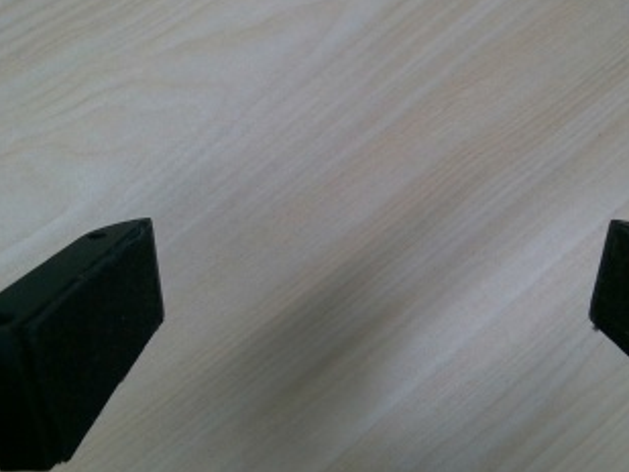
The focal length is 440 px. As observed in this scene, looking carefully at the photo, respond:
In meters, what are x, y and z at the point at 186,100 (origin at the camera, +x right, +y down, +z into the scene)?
(-0.047, -0.050, 0.166)

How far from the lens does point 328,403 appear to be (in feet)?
0.50

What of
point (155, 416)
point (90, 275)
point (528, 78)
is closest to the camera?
point (90, 275)

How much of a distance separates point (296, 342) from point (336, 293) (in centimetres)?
2.2

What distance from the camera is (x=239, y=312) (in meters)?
0.15

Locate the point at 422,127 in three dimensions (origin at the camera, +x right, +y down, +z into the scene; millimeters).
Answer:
(42, -42, 167)

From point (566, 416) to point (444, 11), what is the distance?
16.2 cm

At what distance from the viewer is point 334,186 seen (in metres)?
0.16

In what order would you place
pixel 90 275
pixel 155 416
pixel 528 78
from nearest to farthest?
pixel 90 275
pixel 155 416
pixel 528 78

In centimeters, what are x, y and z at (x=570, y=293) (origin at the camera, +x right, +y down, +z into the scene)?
(9.7, 2.2, 15.9)

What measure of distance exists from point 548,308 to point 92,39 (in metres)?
0.20

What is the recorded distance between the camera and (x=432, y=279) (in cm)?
15.9

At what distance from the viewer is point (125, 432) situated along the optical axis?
14.8 centimetres

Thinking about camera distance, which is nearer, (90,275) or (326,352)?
(90,275)

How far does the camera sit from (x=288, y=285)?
157 mm

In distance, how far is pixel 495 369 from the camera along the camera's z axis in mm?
154

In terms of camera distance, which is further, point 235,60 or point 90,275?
point 235,60

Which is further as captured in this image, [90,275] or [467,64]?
[467,64]

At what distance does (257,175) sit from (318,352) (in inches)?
2.63

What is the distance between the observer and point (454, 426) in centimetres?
15.1

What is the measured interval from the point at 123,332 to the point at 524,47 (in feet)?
0.59

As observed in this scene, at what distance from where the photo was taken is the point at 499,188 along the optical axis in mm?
164

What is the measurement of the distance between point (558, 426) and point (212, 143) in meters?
0.16
